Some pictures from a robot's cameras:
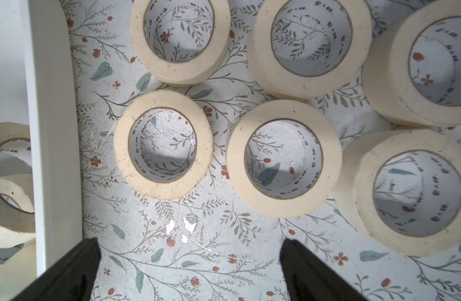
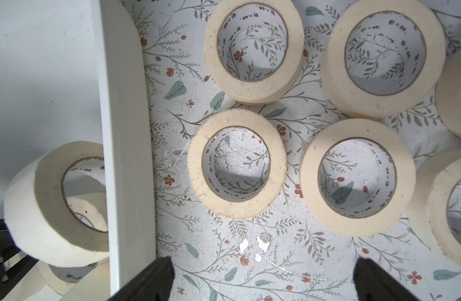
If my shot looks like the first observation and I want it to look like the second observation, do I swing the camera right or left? left
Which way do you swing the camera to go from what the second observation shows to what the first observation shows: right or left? right
